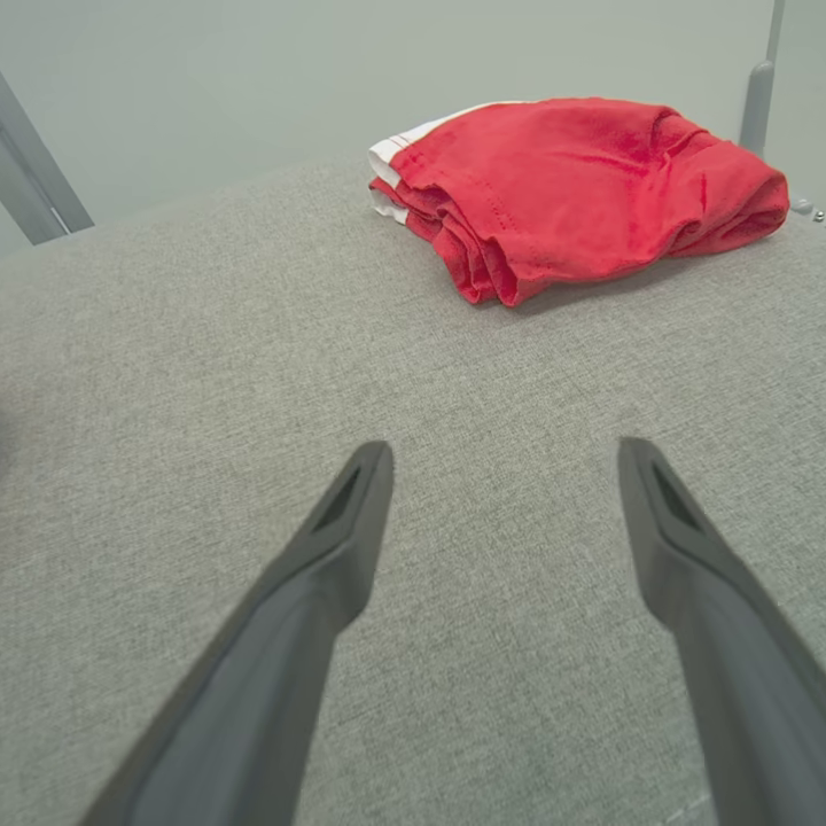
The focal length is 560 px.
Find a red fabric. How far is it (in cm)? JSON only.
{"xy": [558, 191], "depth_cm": 25.0}
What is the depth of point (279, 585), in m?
0.074
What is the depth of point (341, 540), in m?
0.081
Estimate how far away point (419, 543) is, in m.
0.177
